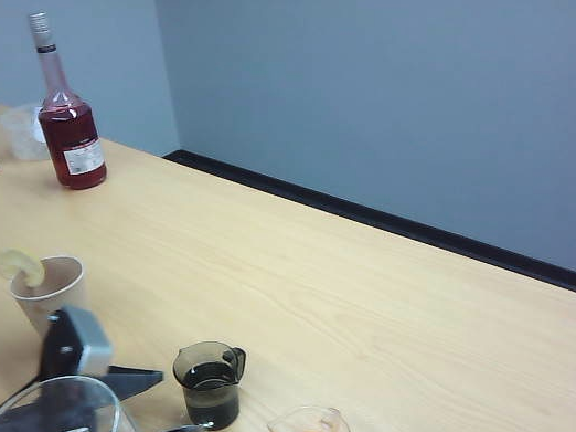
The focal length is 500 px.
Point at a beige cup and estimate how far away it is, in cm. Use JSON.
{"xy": [62, 287], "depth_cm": 54.8}
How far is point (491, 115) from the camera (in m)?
1.608
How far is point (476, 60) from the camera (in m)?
1.556
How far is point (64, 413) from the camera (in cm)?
26.4
